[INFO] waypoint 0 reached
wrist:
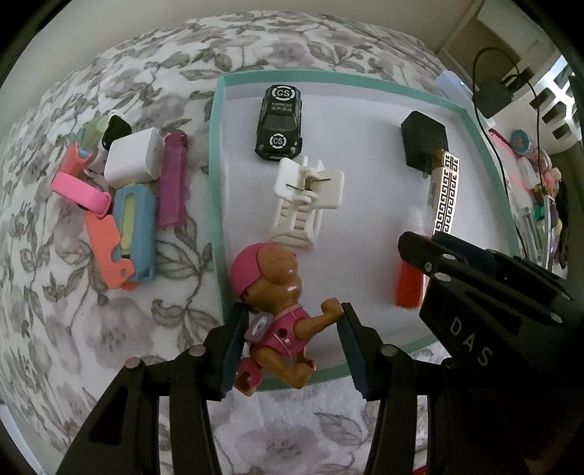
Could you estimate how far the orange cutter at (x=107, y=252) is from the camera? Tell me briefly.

About 11.6cm from the camera.

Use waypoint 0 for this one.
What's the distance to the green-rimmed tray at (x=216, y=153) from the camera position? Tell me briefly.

Approximately 13.1cm.

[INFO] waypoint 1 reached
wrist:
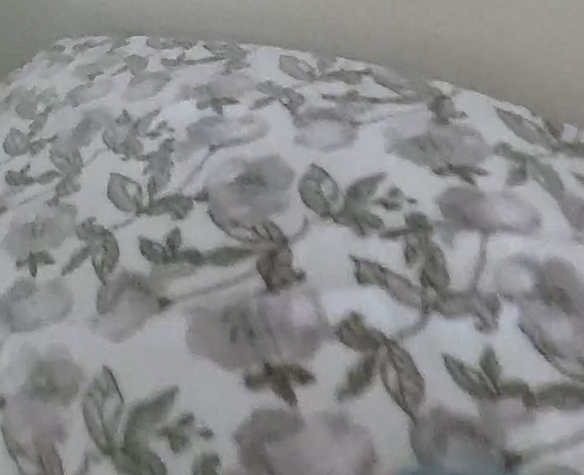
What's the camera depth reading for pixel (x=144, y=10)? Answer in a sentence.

I'd estimate 58.1cm.

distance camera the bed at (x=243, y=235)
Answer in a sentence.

It's about 31.3cm away.

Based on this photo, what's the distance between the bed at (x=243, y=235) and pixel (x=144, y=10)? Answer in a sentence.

I get 43.5cm.

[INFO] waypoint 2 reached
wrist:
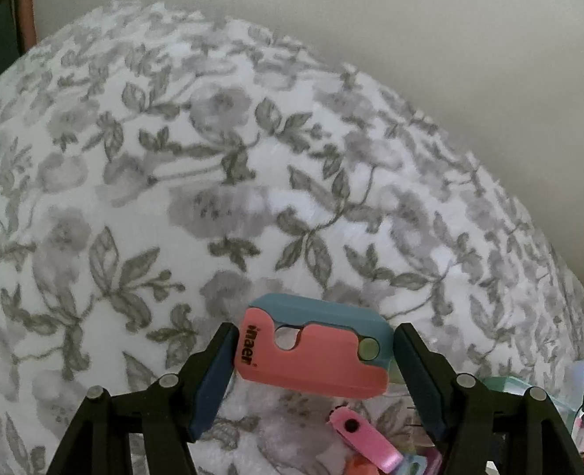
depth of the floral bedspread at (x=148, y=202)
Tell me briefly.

Close to 17.9cm.

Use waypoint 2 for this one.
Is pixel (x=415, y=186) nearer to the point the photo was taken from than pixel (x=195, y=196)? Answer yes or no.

no

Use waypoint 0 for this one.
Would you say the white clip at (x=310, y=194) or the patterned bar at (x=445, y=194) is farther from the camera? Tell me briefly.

The patterned bar.

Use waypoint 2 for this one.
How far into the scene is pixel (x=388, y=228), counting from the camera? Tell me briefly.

Somewhere near 22.3cm.

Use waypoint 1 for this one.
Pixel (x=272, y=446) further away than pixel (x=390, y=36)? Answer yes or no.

no

